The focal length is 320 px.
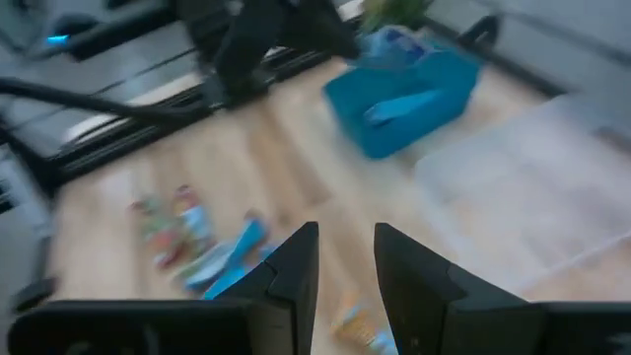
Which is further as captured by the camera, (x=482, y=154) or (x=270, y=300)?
(x=482, y=154)

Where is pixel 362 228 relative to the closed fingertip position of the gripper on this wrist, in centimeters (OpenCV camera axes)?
(4.4, 4.0, 27.4)

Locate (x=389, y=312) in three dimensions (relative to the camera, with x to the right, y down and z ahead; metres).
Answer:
(0.020, 0.037, 0.089)

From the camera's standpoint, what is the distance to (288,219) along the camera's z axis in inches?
16.35

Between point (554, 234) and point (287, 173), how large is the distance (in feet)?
1.07

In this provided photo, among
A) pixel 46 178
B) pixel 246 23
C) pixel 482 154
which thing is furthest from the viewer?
pixel 46 178

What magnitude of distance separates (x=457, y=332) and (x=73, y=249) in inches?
22.27

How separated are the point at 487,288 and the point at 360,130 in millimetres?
348

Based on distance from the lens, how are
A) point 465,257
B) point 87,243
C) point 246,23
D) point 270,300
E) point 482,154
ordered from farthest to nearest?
1. point 87,243
2. point 482,154
3. point 465,257
4. point 246,23
5. point 270,300

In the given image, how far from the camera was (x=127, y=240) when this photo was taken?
1.488ft

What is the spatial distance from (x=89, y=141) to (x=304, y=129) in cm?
41.4

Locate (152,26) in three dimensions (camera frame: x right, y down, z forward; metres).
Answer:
(-0.466, -0.434, 0.898)

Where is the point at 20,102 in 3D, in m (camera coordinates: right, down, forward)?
(-0.443, -0.116, 0.474)

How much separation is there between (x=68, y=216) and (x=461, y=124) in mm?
624

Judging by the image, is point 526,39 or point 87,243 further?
point 526,39

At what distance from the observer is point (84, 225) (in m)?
0.49

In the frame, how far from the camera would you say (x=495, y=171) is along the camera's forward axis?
1.279 feet

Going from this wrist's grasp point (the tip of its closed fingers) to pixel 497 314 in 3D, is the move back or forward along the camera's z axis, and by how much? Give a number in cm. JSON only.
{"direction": "back", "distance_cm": 6.4}

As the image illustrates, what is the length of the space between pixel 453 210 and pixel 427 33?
0.39 m

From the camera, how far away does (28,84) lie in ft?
1.53

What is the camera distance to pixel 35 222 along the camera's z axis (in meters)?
0.50

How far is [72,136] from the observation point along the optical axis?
2.049 ft

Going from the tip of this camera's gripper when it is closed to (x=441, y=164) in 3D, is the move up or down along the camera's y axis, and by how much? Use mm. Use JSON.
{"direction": "up", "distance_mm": 38}

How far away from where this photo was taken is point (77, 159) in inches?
22.68

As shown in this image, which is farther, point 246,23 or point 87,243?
point 87,243

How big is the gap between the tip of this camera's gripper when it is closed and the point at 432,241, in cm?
27.6

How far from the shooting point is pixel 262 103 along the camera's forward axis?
0.58 metres
